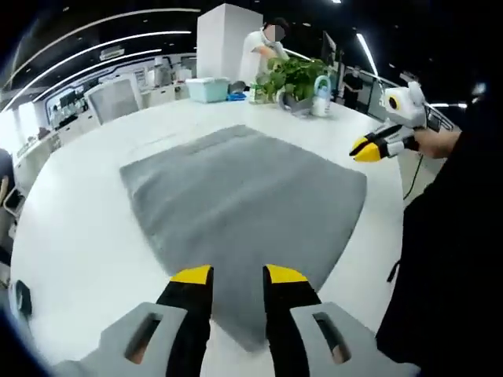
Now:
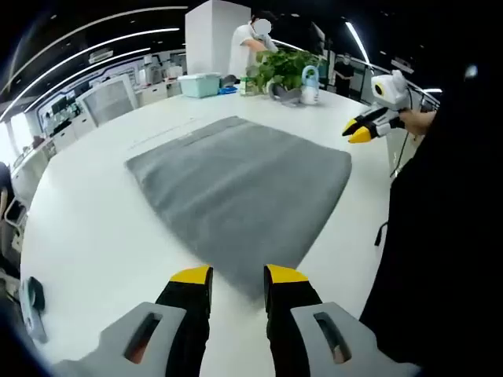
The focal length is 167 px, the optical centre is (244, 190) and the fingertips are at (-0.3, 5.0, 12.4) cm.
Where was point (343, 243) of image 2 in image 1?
[355, 281]
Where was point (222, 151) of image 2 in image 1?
[227, 164]
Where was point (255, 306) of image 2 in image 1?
[252, 355]
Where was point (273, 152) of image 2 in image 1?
[283, 168]
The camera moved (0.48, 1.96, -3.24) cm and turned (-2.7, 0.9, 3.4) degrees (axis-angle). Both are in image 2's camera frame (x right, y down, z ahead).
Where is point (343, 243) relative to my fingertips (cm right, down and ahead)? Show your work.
In image 1: (355, 281)
Lens distortion: too large to triangulate
Depth ≈ 17.7 cm
Right of the camera ≈ 12.6 cm
Down from the camera ≈ 6.7 cm
Offset = (right, down, depth) - fingertips = (12.6, 6.7, 17.7) - (-0.3, 5.0, 12.4) = (12.9, 1.7, 5.3) cm
Between the fingers? no
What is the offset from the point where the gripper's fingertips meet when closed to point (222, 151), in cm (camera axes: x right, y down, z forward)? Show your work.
In image 1: (227, 164)
Lens distortion: small
Without the rotation = (227, 164) rotated by (2.7, -0.9, -3.4) degrees = (222, 157)
Shift in y = 157 - 151 = 6 px, too small to triangulate
Depth ≈ 32.1 cm
Right of the camera ≈ -4.2 cm
Down from the camera ≈ -7.8 cm
Offset = (right, down, depth) - fingertips = (-4.2, -7.8, 32.1) - (-0.3, 5.0, 12.4) = (-3.9, -12.8, 19.7) cm
Between the fingers? no
